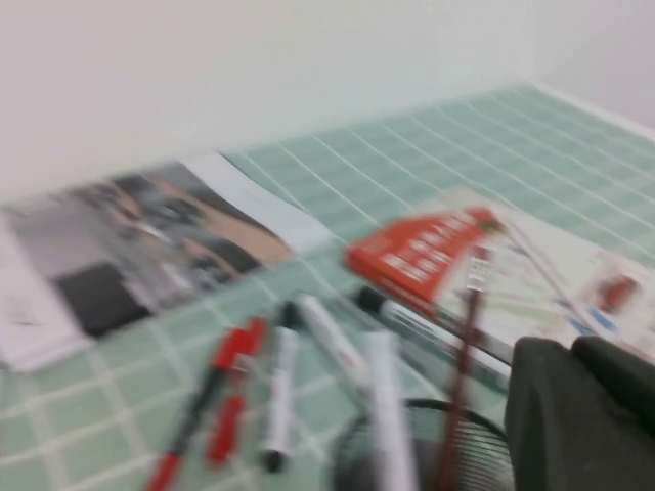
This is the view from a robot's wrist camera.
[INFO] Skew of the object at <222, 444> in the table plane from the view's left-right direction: 84°
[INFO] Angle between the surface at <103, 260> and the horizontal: 1°
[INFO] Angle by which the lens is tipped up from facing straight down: 56°
